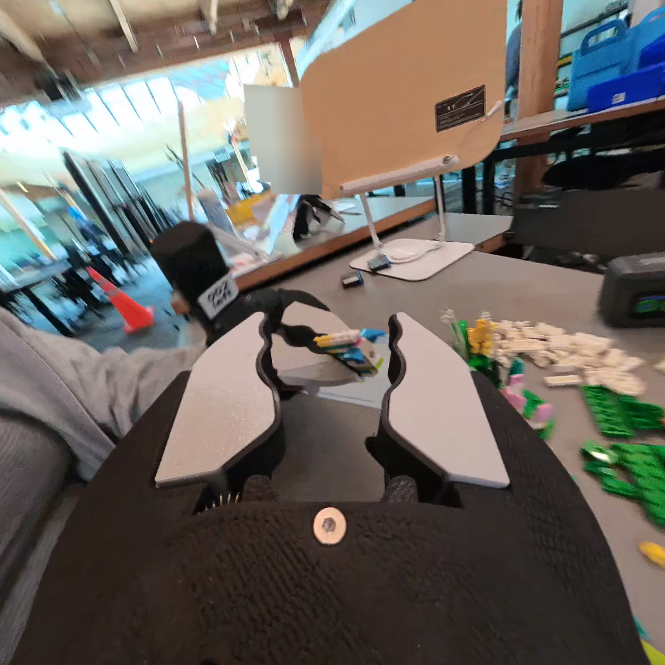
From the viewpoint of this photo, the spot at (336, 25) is 442cm away.
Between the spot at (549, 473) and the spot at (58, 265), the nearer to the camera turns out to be the spot at (549, 473).
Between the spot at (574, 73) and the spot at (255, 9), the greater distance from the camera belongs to the spot at (255, 9).
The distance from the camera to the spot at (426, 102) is 44cm.
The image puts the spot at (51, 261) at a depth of 412cm.
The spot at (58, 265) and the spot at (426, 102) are 488cm apart.
